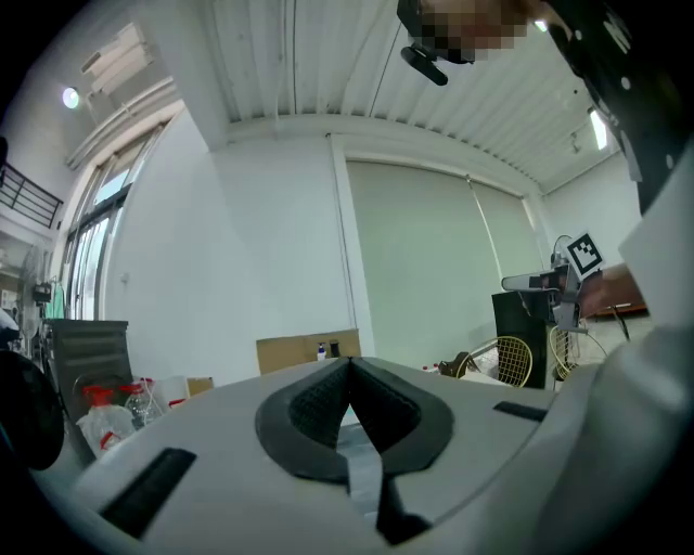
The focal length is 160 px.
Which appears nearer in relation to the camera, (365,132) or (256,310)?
(256,310)

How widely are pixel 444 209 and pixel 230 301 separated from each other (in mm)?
2060

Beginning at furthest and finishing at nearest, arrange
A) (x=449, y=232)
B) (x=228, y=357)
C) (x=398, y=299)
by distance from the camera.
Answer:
(x=449, y=232), (x=398, y=299), (x=228, y=357)

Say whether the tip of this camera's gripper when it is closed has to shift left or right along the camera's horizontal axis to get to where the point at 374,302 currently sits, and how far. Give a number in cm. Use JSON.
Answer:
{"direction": "right", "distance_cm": 19.1}

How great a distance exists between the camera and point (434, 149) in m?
1.459

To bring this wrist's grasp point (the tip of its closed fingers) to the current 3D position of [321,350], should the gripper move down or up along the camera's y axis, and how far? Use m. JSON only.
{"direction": "down", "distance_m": 0.351}

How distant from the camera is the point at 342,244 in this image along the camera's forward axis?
42.83 inches

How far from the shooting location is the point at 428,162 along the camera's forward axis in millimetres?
1553

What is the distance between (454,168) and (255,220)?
7.530 ft

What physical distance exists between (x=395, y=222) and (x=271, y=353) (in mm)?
1373

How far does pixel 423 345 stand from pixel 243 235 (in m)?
1.586

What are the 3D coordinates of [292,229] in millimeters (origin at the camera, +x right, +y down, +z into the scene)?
(-375, -310, 1049)

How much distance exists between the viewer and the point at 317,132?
122.6 centimetres

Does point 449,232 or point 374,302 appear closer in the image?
point 374,302

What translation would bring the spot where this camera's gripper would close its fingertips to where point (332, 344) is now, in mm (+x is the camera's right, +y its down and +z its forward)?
(-92, 316, 724)

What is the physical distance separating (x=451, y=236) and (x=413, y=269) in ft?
2.031

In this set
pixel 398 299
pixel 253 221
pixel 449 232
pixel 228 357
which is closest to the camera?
pixel 228 357

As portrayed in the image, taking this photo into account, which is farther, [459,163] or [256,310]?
[459,163]

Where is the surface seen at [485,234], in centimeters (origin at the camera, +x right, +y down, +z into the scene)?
(164.3, -48.6, 159.8)

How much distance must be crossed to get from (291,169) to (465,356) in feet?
6.833

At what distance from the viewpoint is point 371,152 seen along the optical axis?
1.417 m

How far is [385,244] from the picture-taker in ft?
4.312

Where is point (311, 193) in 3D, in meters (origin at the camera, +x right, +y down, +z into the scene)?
(-0.268, -0.606, 1.124)

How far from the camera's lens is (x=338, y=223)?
111.3 cm

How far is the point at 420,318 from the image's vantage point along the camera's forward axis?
1.249 meters

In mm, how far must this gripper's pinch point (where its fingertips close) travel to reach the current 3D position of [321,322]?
909

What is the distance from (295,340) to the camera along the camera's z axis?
2.994 feet
